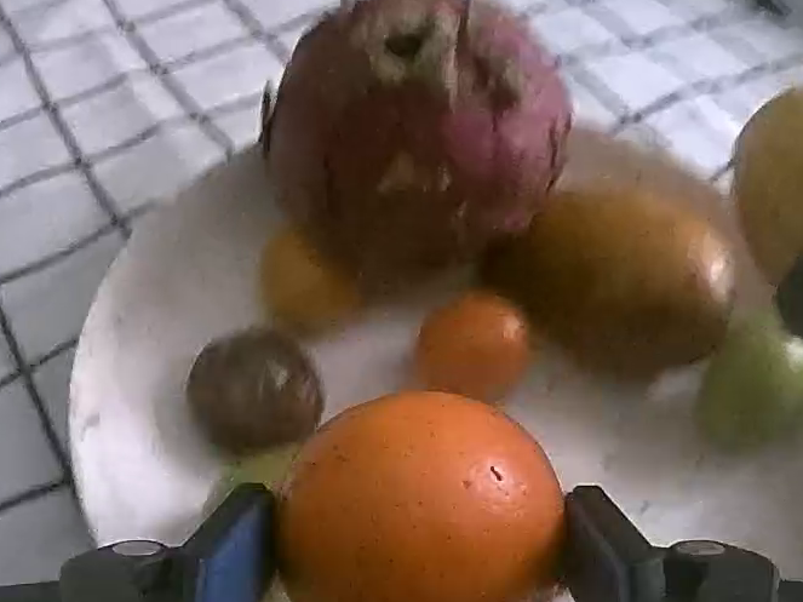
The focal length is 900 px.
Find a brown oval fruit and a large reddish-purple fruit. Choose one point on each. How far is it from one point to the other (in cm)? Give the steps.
Brown oval fruit: pixel (625, 276), depth ~ 22.7 cm
Large reddish-purple fruit: pixel (417, 118), depth ~ 19.7 cm
Difference across the image ~ 6.3 cm
Depth difference = 22.7 - 19.7 = 3.0 cm
Straight-line distance = sqrt(difference across the image**2 + depth difference**2) = sqrt(6.3**2 + 3.0**2) = 7.0 cm
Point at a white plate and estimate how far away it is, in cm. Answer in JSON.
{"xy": [801, 500], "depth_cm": 20.9}
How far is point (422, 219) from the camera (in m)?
0.207
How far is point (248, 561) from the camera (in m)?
0.128
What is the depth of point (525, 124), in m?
0.207
